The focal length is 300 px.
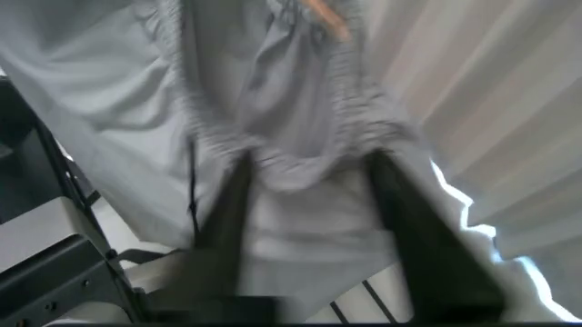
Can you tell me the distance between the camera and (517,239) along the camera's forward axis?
1.10 meters

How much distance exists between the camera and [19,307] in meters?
0.29

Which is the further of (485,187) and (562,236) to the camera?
(485,187)

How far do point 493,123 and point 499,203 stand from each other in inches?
12.09

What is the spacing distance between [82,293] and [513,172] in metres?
1.29

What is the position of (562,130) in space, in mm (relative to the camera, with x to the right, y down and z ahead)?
(832, -95, 886)

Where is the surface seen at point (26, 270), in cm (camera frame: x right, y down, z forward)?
(-26.0, 10.8, 28.6)

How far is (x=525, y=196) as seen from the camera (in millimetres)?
1016

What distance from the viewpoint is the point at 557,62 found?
32.36 inches

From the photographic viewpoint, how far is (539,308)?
1.10 meters

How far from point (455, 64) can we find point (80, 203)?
1.20 m

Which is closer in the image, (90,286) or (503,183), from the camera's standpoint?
(90,286)

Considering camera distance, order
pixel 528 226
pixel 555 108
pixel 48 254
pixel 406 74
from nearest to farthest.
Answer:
pixel 48 254, pixel 555 108, pixel 528 226, pixel 406 74

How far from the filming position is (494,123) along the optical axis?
1.04 m

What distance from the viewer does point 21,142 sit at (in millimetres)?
341

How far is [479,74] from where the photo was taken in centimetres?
101.0

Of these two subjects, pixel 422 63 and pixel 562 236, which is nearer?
pixel 562 236

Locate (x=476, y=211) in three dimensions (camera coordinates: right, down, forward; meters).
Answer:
(0.769, 0.203, 1.196)

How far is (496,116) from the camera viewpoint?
103.2cm

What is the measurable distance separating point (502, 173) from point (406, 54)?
600 mm

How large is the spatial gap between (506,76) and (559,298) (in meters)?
0.87

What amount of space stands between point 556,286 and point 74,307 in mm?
1506

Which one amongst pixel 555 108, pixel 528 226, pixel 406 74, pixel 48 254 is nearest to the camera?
pixel 48 254
